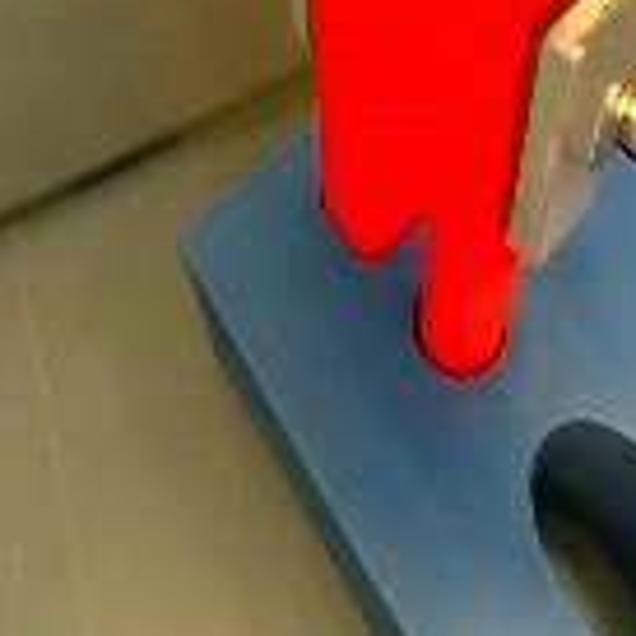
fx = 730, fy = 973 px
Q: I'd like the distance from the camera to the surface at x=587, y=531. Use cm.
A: 19.3 cm.
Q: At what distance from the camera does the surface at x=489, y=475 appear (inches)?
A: 6.3 in.
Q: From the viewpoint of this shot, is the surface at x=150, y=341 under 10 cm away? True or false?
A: False.
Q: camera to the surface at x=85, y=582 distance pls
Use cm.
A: 20.6 cm.
